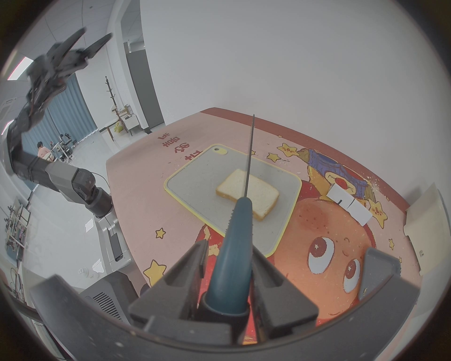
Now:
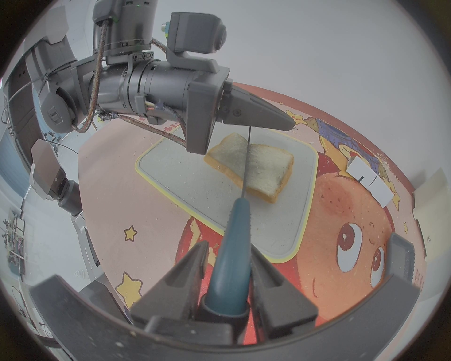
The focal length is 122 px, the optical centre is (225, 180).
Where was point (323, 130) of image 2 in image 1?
[313, 160]
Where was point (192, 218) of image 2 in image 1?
[205, 225]
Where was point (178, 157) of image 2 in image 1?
[197, 182]
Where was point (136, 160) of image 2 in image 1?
[164, 181]
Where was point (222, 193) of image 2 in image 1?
[226, 210]
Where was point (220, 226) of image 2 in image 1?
[224, 231]
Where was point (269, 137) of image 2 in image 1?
[264, 169]
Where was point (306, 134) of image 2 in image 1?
[296, 165]
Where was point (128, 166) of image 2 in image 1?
[158, 185]
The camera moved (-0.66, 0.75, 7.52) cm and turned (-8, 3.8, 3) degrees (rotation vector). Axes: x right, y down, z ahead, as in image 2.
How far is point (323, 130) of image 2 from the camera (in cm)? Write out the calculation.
Match in image 1: (313, 160)
Lens distortion: too large to triangulate
Estimated depth ≈ 23.0 cm
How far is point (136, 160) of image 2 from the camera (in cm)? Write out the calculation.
Match in image 1: (164, 181)
Lens distortion: too large to triangulate
Estimated depth ≈ 17.9 cm
